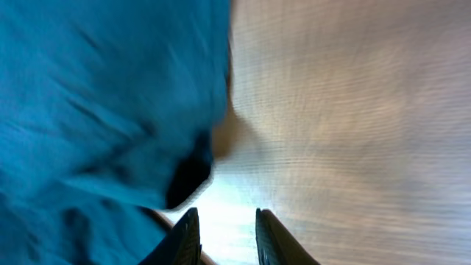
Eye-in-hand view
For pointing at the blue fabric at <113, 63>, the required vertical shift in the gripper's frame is up.
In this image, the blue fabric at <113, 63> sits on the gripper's left.
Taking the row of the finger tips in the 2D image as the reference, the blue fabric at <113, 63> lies above it.
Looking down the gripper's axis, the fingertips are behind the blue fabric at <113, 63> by 10.3 cm.
